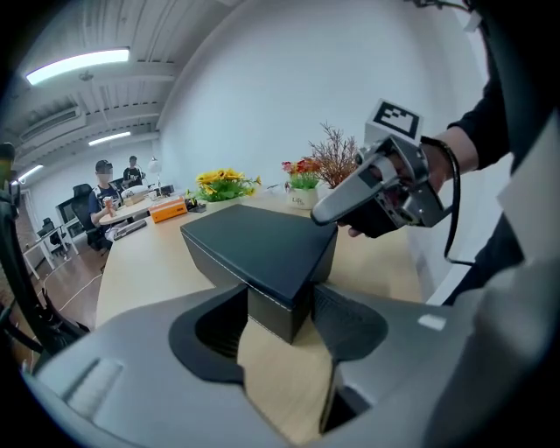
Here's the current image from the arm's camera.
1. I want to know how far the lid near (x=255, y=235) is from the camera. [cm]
12.9 cm.
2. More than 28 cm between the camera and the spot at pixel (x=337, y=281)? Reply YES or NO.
NO.
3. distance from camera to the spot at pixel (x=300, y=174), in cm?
44.9 cm.
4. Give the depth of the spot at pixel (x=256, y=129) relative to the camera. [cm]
93.6 cm.
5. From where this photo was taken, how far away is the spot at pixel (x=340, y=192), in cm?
12.0 cm.
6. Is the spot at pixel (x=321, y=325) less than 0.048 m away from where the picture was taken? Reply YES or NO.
NO.
